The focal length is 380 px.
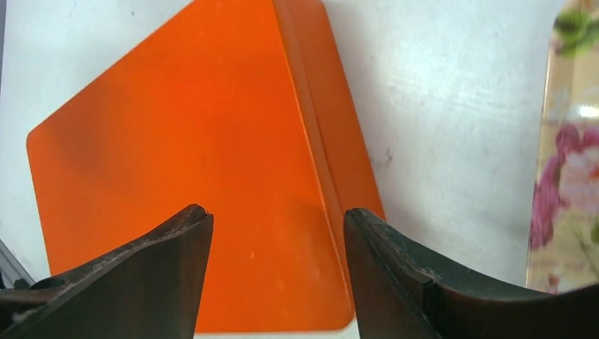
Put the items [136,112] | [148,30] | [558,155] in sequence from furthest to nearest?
[148,30], [136,112], [558,155]

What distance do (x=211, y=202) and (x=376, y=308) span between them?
144 mm

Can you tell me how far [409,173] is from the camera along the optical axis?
0.229m

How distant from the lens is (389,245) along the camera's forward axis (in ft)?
0.333

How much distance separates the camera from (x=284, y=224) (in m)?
0.198

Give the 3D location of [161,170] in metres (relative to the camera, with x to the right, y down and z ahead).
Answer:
(-0.092, 0.001, 0.252)

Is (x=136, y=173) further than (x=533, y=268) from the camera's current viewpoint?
Yes

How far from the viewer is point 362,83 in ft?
0.793

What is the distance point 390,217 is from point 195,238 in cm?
14.4

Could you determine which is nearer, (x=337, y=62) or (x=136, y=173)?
(x=337, y=62)

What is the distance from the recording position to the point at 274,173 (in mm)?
200

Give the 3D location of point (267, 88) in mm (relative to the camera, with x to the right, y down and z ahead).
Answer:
(-17, -42, 200)

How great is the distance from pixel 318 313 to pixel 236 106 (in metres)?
0.117

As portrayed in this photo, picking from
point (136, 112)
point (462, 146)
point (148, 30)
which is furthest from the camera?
point (148, 30)

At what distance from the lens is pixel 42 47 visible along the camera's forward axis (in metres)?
0.470

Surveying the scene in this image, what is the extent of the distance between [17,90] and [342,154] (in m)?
0.538

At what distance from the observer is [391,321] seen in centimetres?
9.0

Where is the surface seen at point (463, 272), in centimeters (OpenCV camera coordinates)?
(3.5, 2.2, 8.4)

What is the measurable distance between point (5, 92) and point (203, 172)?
50.6 cm

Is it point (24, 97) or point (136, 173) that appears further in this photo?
point (24, 97)

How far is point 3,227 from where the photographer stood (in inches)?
23.09

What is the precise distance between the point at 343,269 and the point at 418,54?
130mm

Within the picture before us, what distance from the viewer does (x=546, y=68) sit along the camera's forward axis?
177 mm
